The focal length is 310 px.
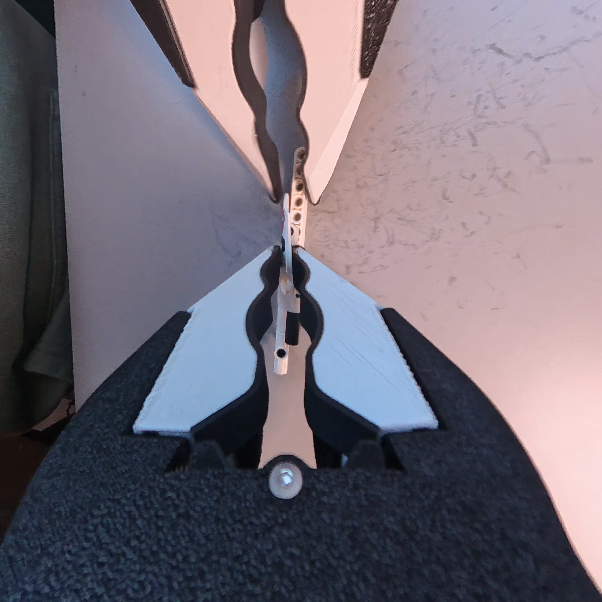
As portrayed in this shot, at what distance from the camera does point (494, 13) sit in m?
0.133

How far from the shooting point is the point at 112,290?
21.1 cm

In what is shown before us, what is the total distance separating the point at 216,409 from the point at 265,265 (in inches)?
2.51

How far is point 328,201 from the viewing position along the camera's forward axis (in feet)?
0.541

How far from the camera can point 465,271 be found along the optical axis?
6.07 inches

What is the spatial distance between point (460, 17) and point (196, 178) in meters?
0.155

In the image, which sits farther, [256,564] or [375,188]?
[375,188]

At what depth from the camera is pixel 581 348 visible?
0.484 ft

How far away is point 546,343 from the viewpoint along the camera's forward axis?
15.1 cm

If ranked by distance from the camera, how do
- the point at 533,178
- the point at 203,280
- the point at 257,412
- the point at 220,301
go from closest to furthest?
the point at 257,412 → the point at 220,301 → the point at 533,178 → the point at 203,280

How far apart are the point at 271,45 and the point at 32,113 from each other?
16.4cm

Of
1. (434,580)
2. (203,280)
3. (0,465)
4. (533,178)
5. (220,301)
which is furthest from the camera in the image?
(0,465)

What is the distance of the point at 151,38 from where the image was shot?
175mm

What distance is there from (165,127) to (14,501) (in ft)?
1.525

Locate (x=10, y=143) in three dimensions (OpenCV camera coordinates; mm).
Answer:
(-180, -98, 177)

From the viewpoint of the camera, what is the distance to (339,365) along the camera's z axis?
0.259 ft

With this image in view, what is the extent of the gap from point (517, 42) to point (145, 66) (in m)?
0.200

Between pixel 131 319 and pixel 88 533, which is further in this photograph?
pixel 131 319

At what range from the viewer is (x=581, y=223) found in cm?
13.9

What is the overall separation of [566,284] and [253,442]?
186 millimetres

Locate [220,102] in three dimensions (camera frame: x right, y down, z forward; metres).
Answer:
(-0.033, -0.080, 0.118)

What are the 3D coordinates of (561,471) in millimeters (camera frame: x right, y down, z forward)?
(124, 80, 158)

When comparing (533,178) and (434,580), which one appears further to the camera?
(533,178)
